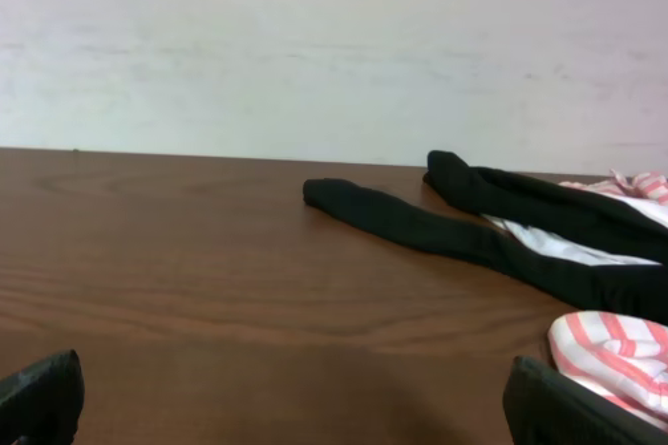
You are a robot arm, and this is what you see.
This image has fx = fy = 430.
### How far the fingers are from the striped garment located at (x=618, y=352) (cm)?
27.7

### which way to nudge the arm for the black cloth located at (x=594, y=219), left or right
right

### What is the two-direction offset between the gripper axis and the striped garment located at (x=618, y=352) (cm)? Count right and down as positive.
(20.7, 11.3)

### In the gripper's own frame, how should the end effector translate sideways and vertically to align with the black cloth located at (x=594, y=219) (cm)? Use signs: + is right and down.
(27.5, 8.3)

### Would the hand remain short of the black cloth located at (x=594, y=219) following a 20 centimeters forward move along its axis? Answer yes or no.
yes

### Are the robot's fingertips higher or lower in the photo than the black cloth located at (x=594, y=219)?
lower

